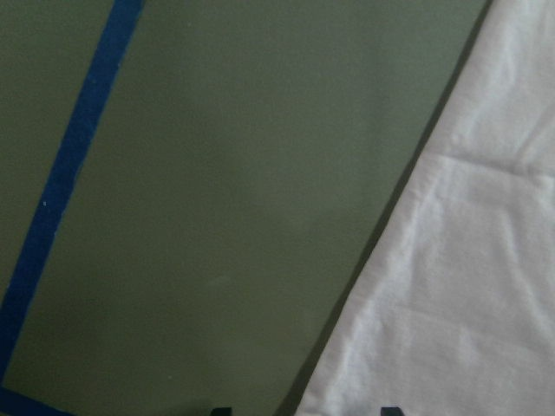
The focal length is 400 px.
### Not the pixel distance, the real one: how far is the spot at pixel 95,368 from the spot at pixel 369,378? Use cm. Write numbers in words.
eleven centimetres

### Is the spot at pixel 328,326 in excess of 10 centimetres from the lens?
yes

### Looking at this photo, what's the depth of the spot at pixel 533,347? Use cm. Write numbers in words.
sixteen centimetres

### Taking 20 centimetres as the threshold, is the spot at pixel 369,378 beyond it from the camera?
no

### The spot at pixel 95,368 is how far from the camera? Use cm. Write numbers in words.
sixteen centimetres

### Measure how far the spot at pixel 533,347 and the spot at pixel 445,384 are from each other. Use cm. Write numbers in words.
four centimetres

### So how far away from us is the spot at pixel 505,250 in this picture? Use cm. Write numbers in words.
fifteen centimetres

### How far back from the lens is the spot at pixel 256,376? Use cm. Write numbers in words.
sixteen centimetres

